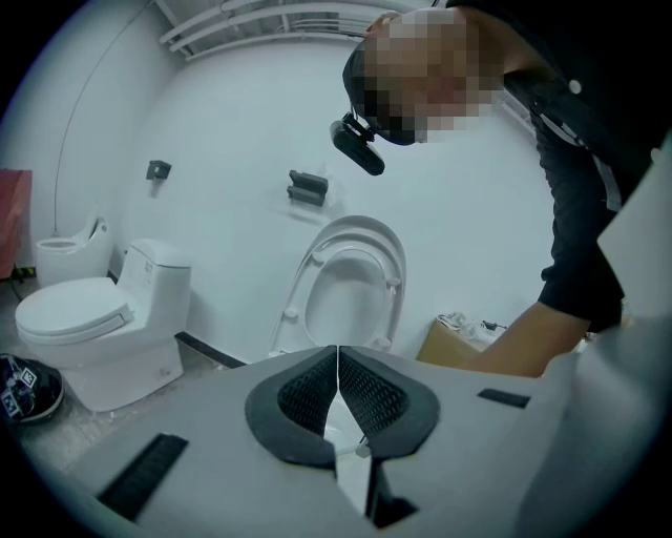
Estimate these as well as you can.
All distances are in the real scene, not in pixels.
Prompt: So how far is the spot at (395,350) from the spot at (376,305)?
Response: About 0.461 metres apart.

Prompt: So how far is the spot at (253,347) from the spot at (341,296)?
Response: About 0.647 metres apart.

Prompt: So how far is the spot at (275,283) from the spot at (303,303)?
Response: About 0.340 metres apart.

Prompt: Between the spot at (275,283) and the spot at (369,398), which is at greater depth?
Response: The spot at (275,283) is the more distant one.

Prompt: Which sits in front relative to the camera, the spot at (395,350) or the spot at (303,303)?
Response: The spot at (303,303), by the look of it.

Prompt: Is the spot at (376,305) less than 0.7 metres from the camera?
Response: yep

